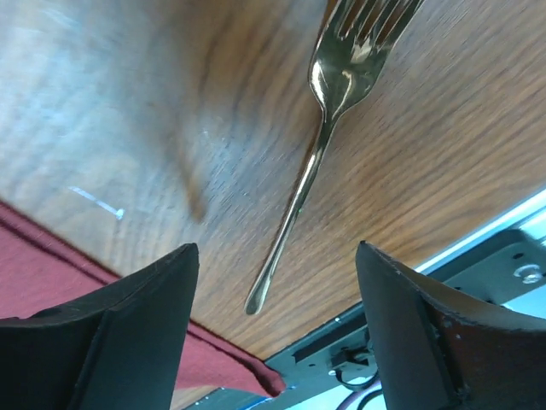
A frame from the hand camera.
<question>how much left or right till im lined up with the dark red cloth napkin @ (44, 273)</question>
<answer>left: 11.8 cm</answer>
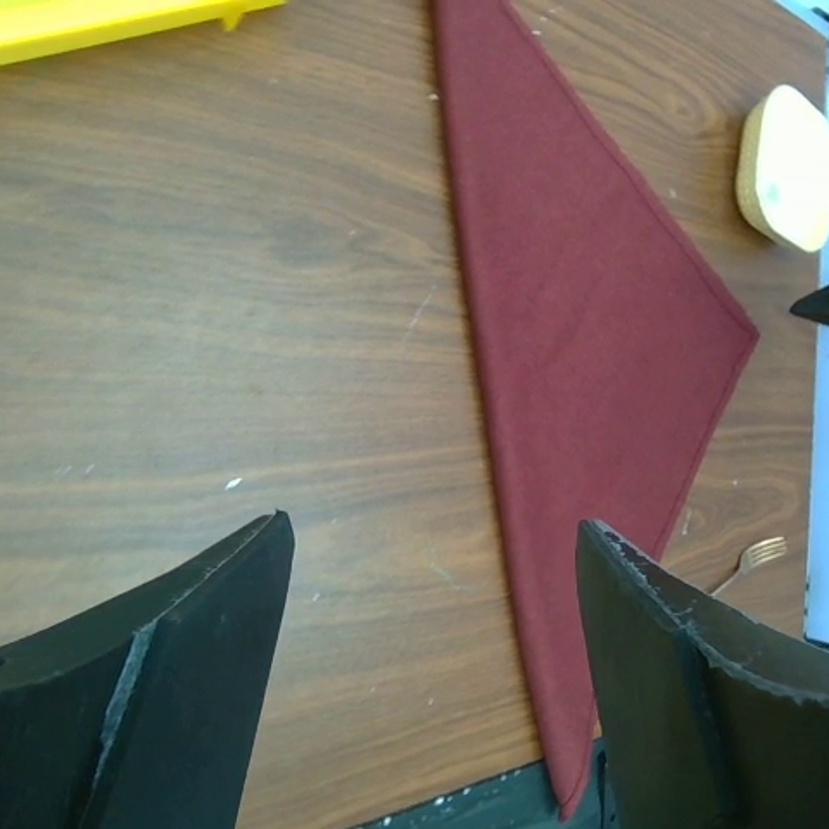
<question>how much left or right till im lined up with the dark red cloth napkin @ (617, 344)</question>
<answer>right: 13.4 cm</answer>
